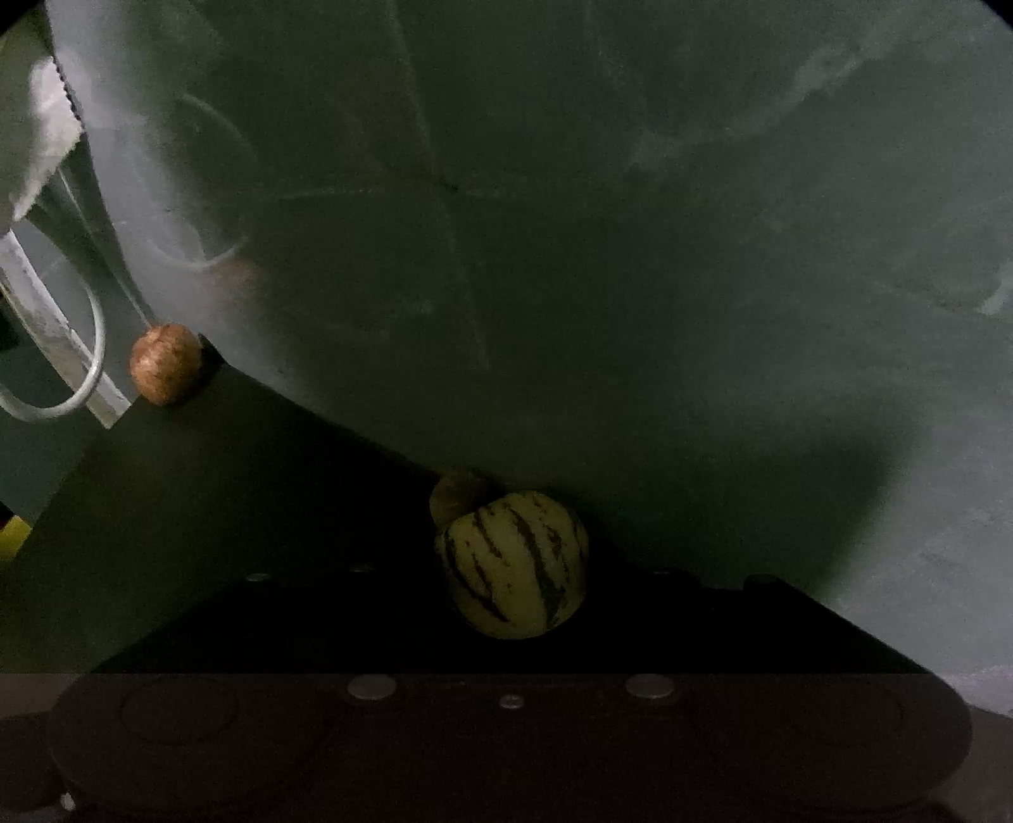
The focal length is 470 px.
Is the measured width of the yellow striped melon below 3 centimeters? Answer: No
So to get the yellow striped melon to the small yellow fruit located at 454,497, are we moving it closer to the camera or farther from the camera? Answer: Farther
